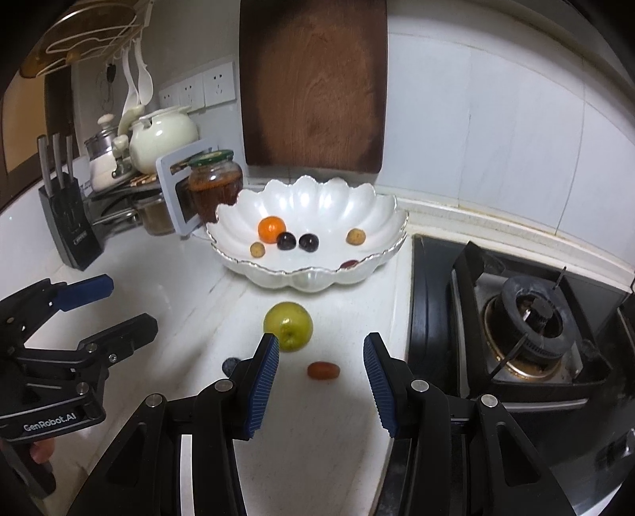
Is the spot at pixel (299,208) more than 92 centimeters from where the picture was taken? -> Nope.
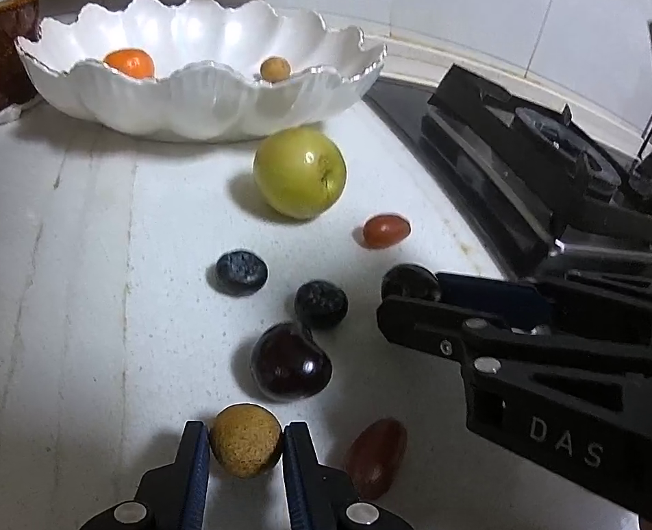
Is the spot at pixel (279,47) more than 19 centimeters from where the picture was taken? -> Yep.
